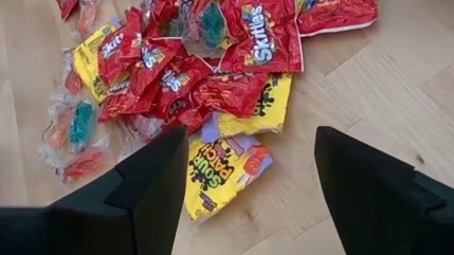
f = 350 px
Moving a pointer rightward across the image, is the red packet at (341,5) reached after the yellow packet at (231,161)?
Yes
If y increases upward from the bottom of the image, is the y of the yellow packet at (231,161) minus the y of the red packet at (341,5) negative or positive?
Negative
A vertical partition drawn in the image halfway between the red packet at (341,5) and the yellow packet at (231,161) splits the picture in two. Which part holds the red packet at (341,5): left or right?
Right
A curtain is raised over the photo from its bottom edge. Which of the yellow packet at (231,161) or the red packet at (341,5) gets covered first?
The yellow packet
